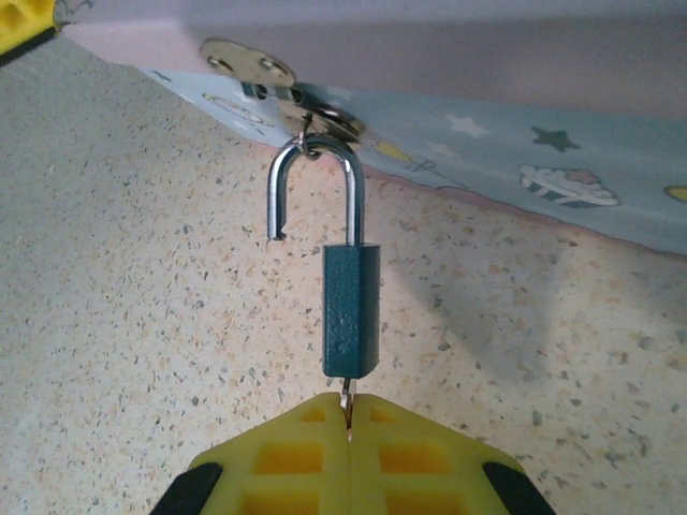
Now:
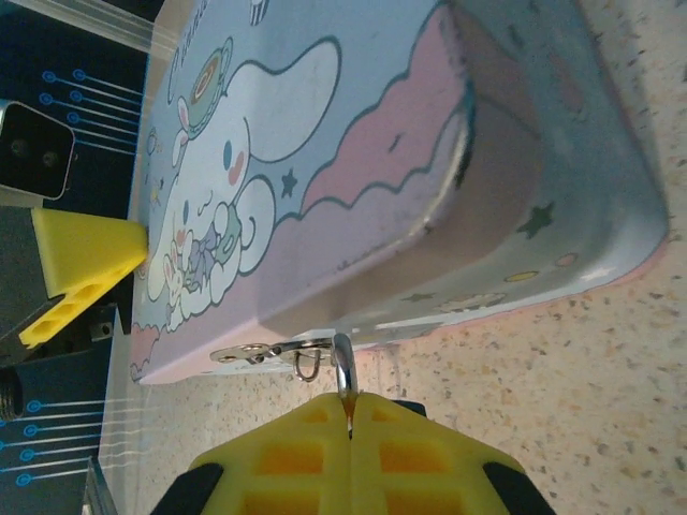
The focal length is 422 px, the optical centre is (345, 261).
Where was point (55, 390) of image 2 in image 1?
out of view
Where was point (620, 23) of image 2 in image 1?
out of view
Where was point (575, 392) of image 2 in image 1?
[614, 283]
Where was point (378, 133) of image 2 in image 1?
out of view
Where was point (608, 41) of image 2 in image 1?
out of view
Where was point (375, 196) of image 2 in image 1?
moved
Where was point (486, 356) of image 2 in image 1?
[496, 254]
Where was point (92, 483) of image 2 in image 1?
out of view
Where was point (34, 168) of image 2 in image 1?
out of view
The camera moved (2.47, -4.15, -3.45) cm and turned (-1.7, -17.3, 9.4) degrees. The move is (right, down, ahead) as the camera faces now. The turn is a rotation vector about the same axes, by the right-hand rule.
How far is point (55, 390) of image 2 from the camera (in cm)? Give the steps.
Match in image 1: out of view, so can't triangulate
Depth by eye: about 67.4 cm
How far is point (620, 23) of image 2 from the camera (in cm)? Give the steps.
Match in image 1: out of view, so can't triangulate
Depth by eye: about 10.5 cm
